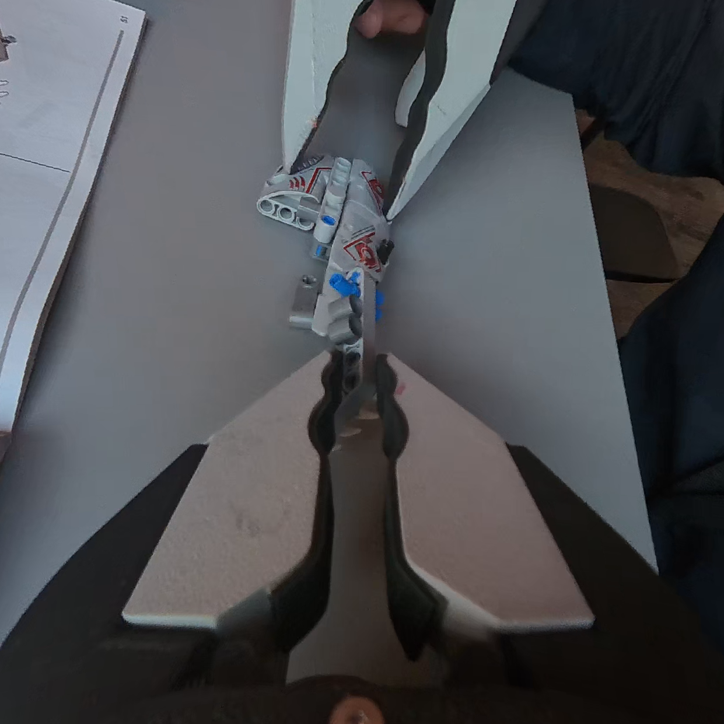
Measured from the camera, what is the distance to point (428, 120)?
0.634 feet

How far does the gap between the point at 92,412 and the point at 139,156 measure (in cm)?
10.6

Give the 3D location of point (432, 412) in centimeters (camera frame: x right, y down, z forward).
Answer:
(1.6, 1.2, 10.5)

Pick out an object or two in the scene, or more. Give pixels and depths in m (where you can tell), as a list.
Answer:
- grey lego assembly (341, 228): 0.185 m
- blue pins (341, 283): 0.156 m
- grey holed beam (347, 377)
- grey table (177, 265): 0.174 m

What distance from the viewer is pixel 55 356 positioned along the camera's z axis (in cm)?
14.5

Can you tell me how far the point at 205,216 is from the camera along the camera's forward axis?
18.8cm

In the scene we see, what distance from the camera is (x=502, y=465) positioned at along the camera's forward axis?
8.9 cm

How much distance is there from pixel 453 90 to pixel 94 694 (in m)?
0.213

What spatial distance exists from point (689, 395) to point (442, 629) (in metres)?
0.275

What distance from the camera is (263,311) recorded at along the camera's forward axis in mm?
179

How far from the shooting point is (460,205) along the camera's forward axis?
249mm

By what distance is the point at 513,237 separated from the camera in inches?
9.97

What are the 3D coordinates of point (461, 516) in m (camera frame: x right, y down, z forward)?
(0.017, 0.027, 0.078)

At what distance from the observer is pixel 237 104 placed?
0.221 metres
